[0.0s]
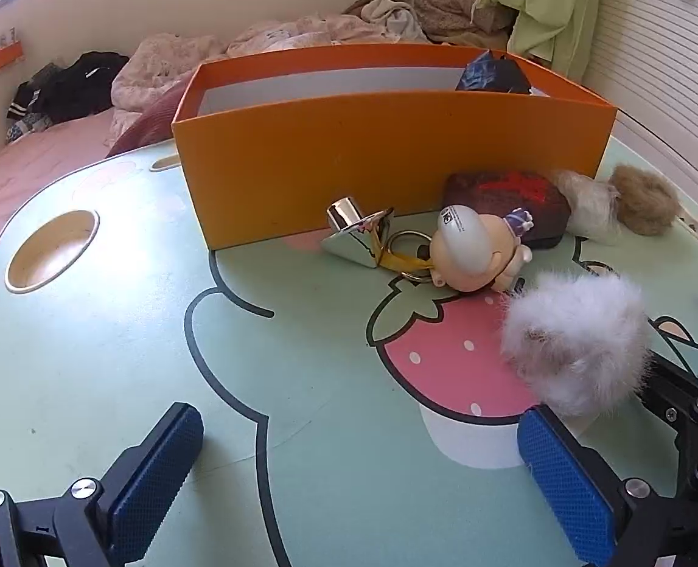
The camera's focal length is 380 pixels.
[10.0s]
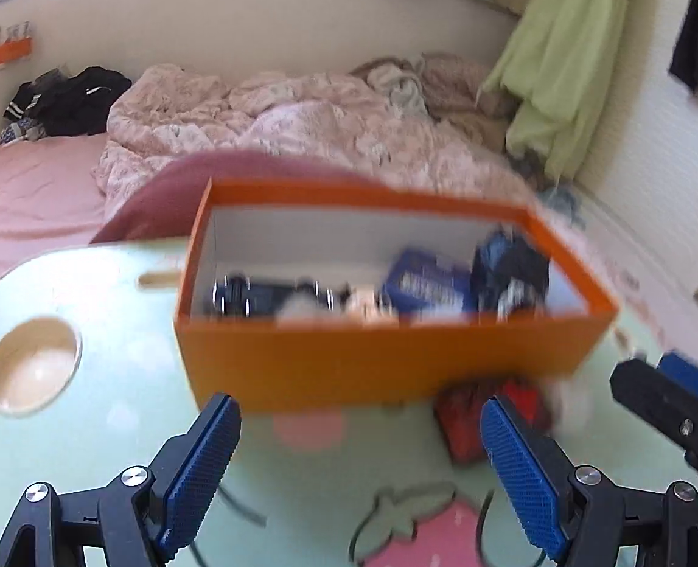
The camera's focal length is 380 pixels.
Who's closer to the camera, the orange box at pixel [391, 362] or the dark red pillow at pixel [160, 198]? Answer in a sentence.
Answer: Pretty sure it's the orange box.
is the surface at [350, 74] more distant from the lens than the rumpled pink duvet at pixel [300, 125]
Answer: yes
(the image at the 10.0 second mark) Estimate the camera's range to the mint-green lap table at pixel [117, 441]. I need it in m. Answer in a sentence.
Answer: I'd say 0.151 m.
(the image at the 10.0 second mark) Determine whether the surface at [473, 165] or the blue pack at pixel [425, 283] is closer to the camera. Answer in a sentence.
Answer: The blue pack at pixel [425, 283] is nearer.
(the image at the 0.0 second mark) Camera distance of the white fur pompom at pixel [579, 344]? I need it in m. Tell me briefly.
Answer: Depth: 0.088 m.
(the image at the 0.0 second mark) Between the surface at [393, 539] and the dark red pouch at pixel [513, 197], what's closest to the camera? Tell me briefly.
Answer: the surface at [393, 539]
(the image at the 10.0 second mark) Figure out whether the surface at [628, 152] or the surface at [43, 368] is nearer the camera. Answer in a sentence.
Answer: The surface at [43, 368] is closest.
